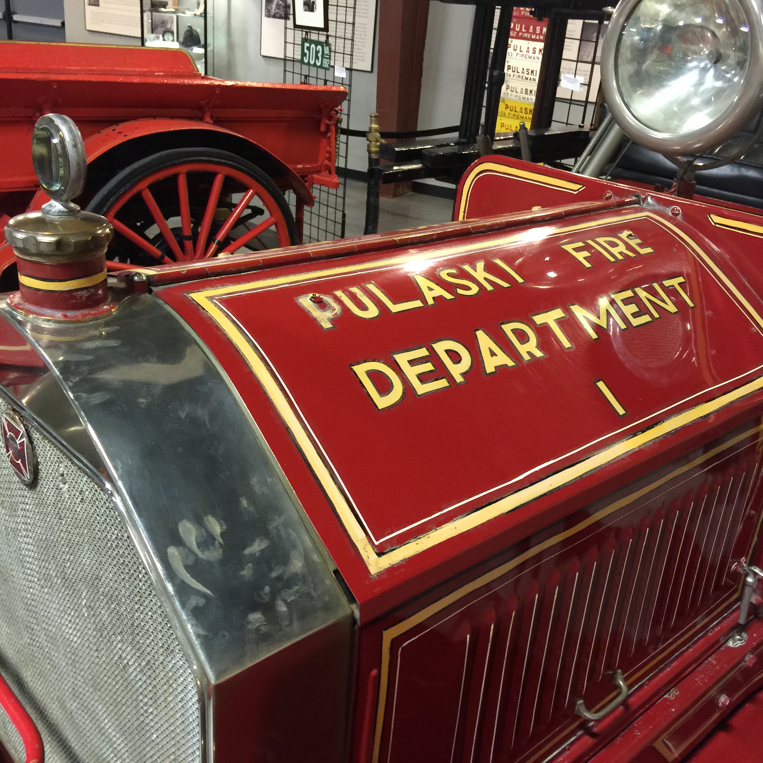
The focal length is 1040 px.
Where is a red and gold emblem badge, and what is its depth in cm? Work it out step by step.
Location: (18, 447)
Edges: (8, 409), (30, 486)
Size in the image = √((30 - 8)² + (486 - 409)²) = 80 px
Real size ≈ 8.4 cm
Distance from the camera = focal length × real size / size in the image = 1040 × 8.4 / 80 = 109.2 cm
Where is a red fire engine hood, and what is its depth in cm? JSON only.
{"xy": [513, 364], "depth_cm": 124.0}
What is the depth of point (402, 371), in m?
1.157
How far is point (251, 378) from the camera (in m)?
1.067
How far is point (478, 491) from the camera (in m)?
1.100
